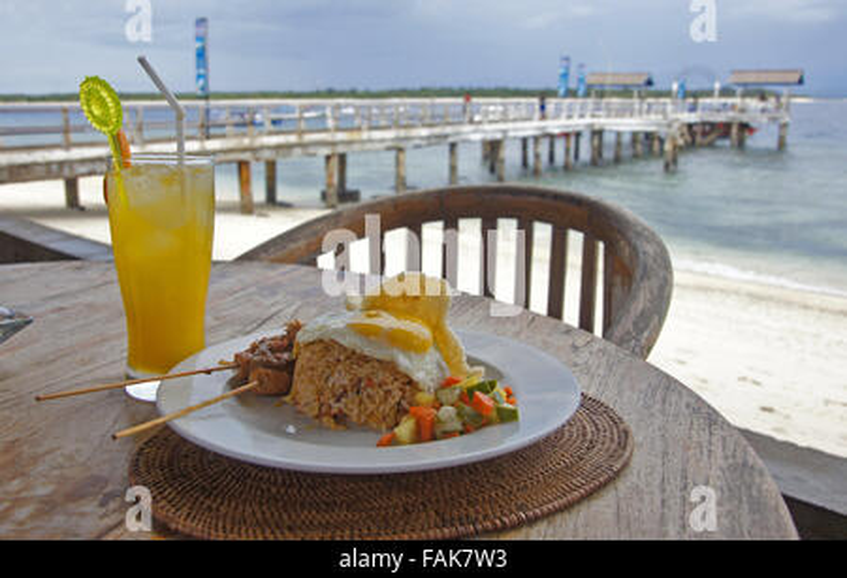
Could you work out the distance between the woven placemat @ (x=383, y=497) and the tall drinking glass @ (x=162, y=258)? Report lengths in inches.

10.6in

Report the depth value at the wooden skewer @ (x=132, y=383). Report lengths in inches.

29.6in

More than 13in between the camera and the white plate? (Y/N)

Y

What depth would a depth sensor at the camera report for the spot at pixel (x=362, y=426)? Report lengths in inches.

29.8in

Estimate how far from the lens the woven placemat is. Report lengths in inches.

27.2in

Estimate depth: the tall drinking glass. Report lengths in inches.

33.2in

